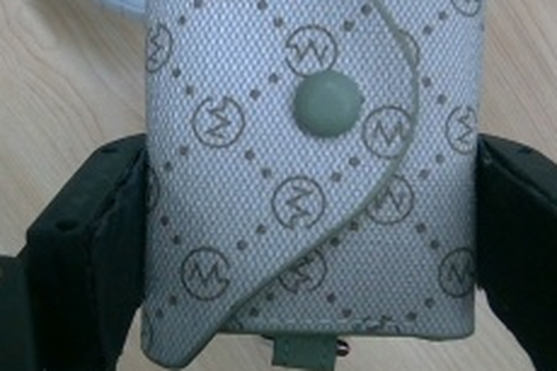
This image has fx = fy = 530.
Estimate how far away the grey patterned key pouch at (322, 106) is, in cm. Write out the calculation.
True span ≈ 5.4 cm
Endpoints: (149, 104), (475, 108)
Apparent span = sqrt((475 - 149)^2 + (108 - 104)^2) = 326 px
Depth = focal length * true span / apparent span = 530 * 5.4 / 326 = 8.8 cm
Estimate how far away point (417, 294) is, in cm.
8.6
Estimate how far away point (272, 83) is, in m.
0.084
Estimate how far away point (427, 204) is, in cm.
8.5
